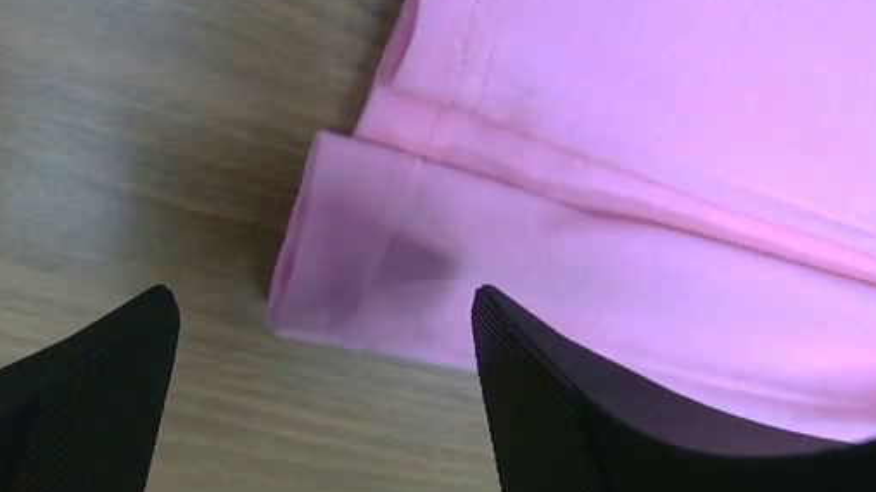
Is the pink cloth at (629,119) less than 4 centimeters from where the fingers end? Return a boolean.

false

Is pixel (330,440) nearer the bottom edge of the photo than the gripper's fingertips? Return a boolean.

true

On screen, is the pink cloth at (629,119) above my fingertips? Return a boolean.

true

